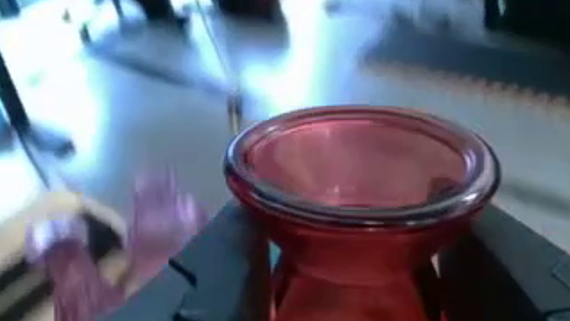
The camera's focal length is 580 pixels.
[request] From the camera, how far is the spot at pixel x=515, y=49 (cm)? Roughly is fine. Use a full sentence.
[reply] The spot at pixel x=515, y=49 sits 269 cm from the camera.
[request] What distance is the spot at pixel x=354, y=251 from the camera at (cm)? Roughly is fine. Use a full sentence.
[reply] In camera coordinates, the spot at pixel x=354, y=251 has a depth of 8 cm.
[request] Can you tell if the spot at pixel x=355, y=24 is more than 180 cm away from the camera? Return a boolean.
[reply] true
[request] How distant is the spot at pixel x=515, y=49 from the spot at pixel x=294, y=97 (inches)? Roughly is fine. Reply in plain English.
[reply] Straight-line distance, the spot at pixel x=294, y=97 to the spot at pixel x=515, y=49: 42 in.
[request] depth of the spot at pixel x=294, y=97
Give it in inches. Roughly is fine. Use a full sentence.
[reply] The camera is separated from the spot at pixel x=294, y=97 by 101 in.
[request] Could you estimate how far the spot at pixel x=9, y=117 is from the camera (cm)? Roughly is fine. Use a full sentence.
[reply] The estimated depth of the spot at pixel x=9, y=117 from the camera is 251 cm.
